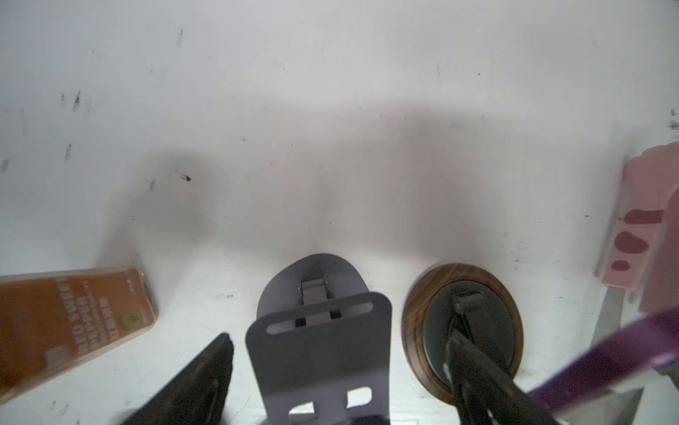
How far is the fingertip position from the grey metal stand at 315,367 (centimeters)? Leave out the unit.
1.8

